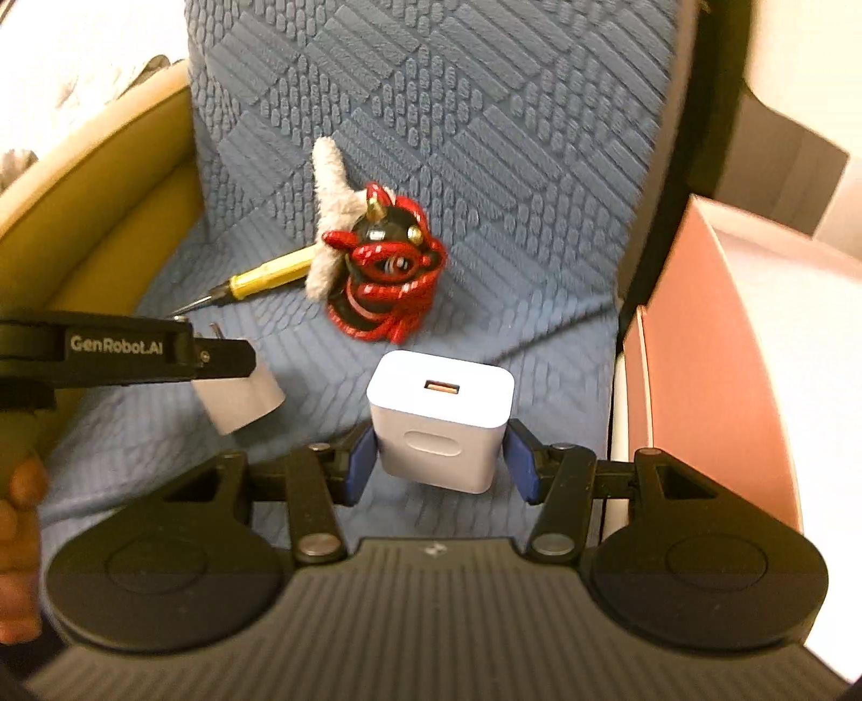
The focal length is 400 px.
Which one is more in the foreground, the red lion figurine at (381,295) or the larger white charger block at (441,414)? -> The larger white charger block.
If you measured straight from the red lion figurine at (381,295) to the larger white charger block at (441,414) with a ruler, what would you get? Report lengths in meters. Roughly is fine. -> Approximately 0.14 m.
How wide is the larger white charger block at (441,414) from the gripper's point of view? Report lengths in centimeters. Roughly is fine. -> Approximately 4 cm.
